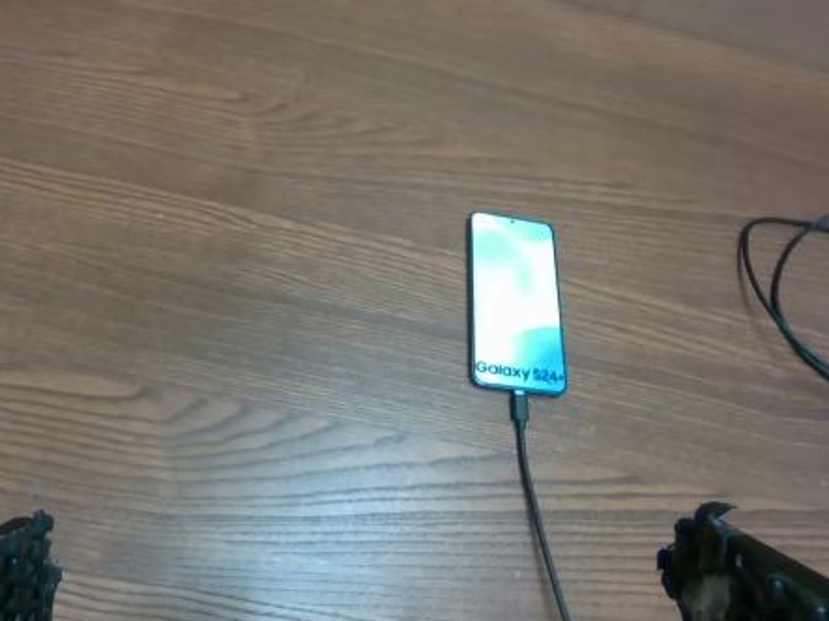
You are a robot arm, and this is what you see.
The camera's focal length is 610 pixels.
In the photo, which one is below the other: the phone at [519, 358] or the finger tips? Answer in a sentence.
In the photo, the finger tips are below the phone at [519, 358].
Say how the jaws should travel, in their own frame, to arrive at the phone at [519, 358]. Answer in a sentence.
Move the gripper 13.4 cm to the right, 14.7 cm down and 34.1 cm forward.
